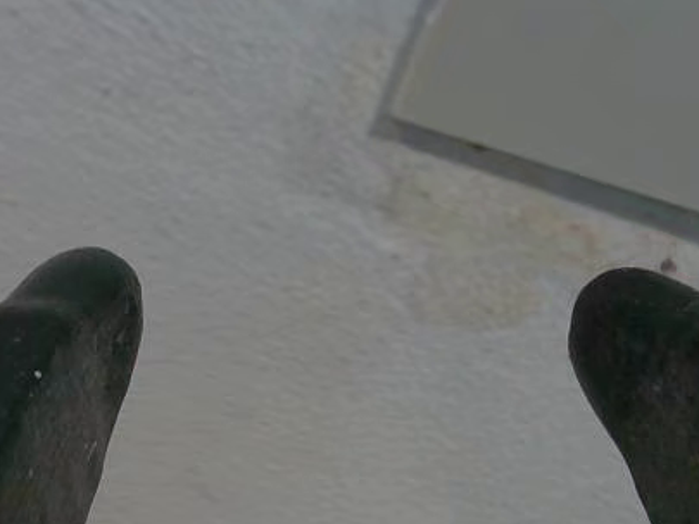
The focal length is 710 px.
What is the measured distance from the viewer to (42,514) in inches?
2.64

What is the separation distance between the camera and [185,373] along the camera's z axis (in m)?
0.20

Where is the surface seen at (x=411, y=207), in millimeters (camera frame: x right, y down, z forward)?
(15, -14, 179)

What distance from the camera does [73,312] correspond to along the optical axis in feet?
0.25

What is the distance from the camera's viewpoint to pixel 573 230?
7.27 inches

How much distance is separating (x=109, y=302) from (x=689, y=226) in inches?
6.12

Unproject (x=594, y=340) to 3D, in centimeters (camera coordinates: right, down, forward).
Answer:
(3.3, 1.1, 9.9)

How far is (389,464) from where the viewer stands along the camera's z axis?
227 mm

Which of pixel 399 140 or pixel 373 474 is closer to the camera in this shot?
pixel 399 140

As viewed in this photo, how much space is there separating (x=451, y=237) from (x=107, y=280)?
0.11m

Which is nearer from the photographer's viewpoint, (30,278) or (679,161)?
(30,278)

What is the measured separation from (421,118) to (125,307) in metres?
0.10

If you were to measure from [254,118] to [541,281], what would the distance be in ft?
0.29

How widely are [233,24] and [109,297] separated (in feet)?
0.28

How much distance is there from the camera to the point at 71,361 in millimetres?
71

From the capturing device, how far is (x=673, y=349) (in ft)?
0.27

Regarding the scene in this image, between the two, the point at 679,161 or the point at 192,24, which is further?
the point at 679,161

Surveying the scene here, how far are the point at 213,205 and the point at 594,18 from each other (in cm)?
9.8

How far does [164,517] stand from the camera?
234mm

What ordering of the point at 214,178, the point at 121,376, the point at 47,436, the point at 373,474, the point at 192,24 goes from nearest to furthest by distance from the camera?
the point at 47,436 → the point at 121,376 → the point at 192,24 → the point at 214,178 → the point at 373,474

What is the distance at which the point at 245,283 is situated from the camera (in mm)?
188

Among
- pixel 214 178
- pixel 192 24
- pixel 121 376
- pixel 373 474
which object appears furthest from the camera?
pixel 373 474

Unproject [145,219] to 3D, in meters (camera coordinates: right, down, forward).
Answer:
(-0.052, -0.011, 0.175)
